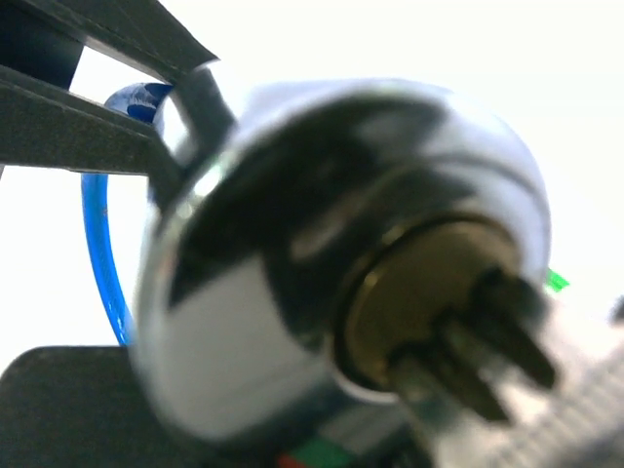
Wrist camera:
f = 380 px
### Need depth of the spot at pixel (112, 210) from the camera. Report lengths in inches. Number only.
10.9

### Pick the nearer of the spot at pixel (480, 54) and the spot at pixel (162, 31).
spot at pixel (162, 31)

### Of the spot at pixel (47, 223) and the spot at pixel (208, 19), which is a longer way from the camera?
spot at pixel (208, 19)

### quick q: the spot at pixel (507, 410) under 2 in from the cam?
Yep.

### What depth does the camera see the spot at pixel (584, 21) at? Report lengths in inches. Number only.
17.0

